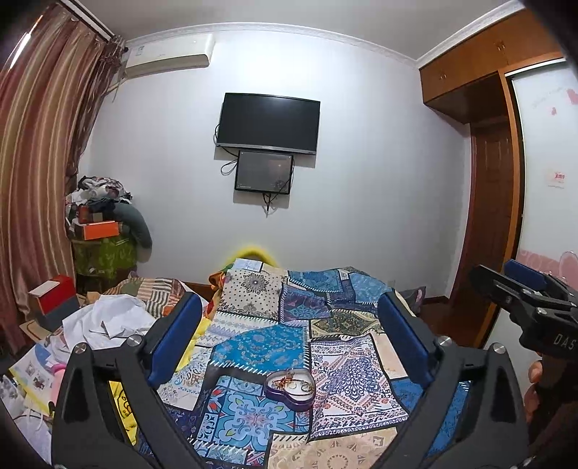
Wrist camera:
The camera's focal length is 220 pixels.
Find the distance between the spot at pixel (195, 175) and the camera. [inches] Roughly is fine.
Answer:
~61 in
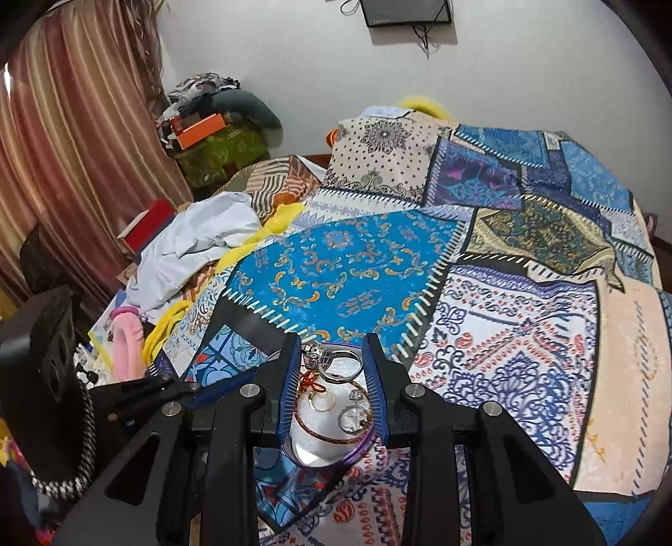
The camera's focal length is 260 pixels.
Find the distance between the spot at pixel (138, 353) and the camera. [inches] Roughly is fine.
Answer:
~18 in
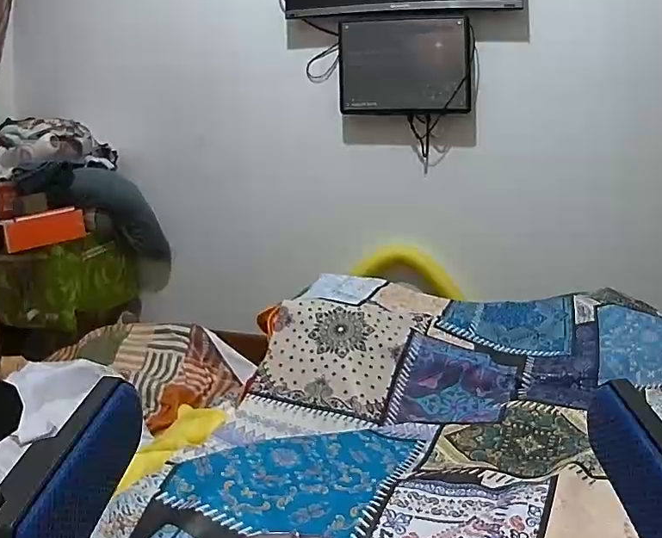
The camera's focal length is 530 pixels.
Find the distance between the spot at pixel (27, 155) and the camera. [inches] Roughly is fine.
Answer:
~64 in
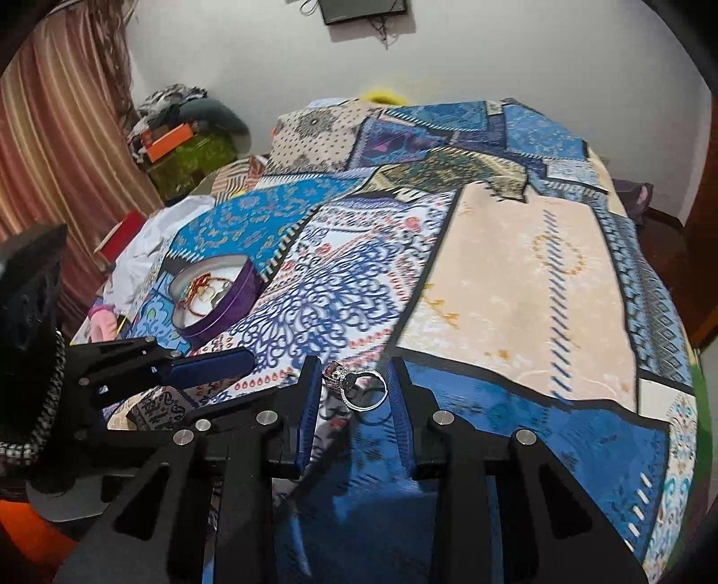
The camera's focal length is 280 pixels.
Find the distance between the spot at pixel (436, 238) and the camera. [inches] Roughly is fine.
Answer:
~8 in
